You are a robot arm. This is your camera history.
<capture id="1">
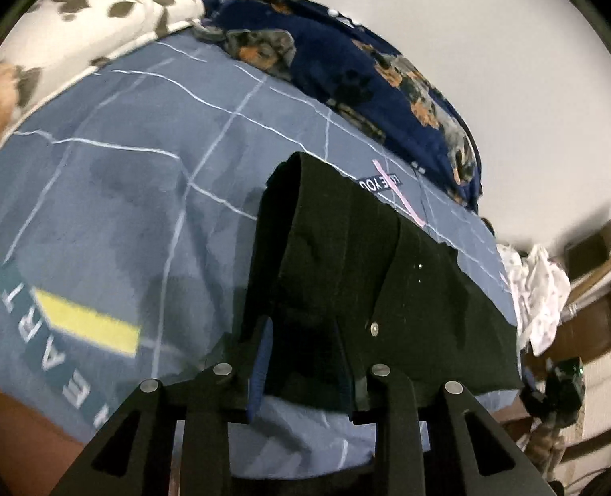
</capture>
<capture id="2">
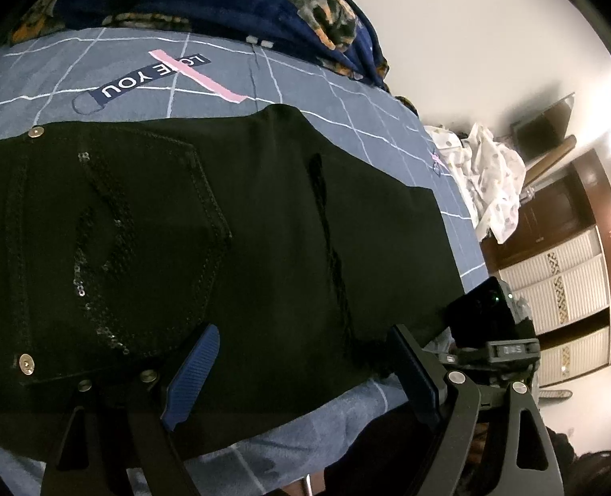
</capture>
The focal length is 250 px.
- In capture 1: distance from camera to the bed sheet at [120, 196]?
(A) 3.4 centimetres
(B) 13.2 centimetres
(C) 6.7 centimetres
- B
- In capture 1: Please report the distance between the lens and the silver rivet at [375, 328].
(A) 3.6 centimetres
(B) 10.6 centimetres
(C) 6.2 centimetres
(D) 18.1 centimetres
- D
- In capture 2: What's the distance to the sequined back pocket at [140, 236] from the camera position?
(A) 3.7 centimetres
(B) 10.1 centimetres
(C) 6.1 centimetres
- B
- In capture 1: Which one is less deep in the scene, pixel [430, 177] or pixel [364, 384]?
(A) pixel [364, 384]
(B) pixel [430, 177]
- A
